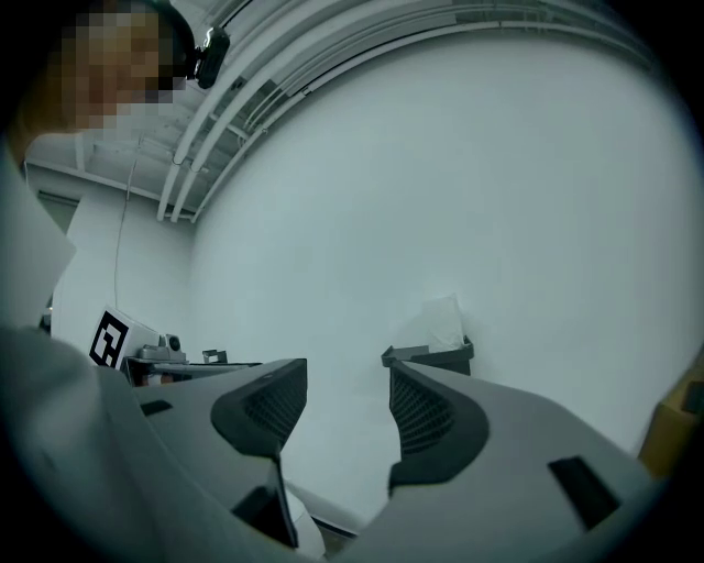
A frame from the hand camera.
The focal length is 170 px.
Please compare the spot at (254, 145) and the spot at (272, 354) and say which is nearer to the camera. The spot at (272, 354).
Can you tell if the spot at (420, 326) is closer to the camera than the spot at (351, 288)? (Y/N) Y.
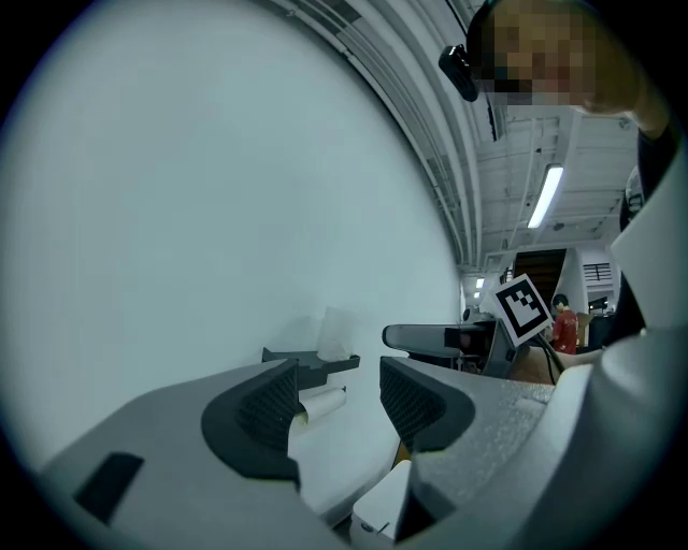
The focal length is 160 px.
Please compare the spot at (311, 135) and the spot at (231, 147) and say which is nearer to the camera. The spot at (231, 147).
Can you tell if the spot at (425, 196) is closer to the camera than the spot at (455, 155)? (Y/N) N.
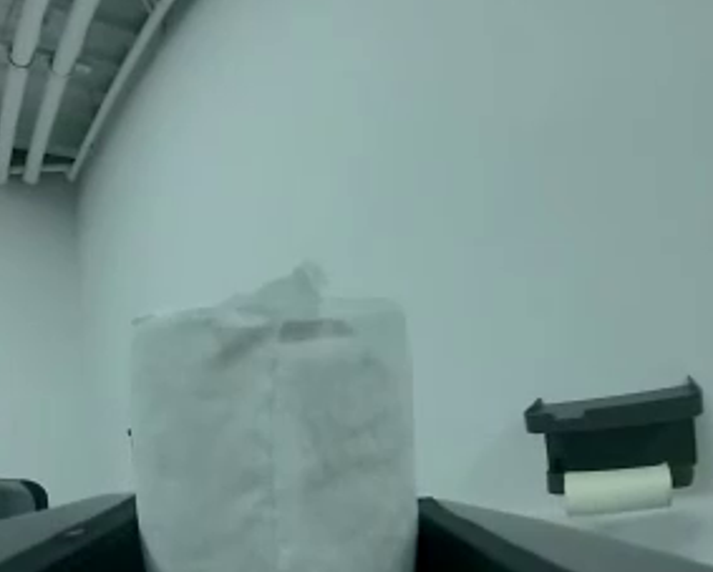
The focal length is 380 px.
Please compare the spot at (21, 144) and the spot at (555, 245) and say which is nearer to the camera. The spot at (555, 245).
Can you tell if the spot at (13, 240) is closer to the camera than the spot at (638, 401)? (Y/N) N.
